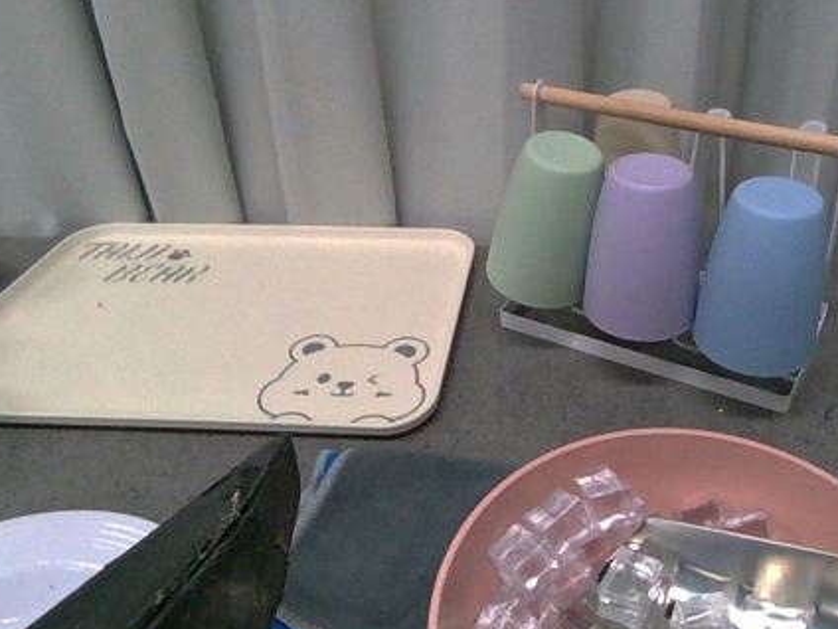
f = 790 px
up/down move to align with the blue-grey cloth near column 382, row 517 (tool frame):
Down: 0.268 m.
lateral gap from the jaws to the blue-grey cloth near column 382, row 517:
Left: 0.097 m.
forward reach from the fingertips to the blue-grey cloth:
0.240 m.
